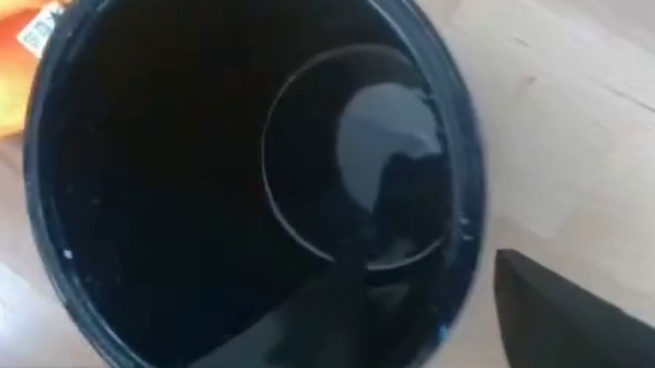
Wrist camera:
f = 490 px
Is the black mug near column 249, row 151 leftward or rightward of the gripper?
Left
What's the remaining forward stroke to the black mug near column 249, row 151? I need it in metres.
Approximately 0.061m
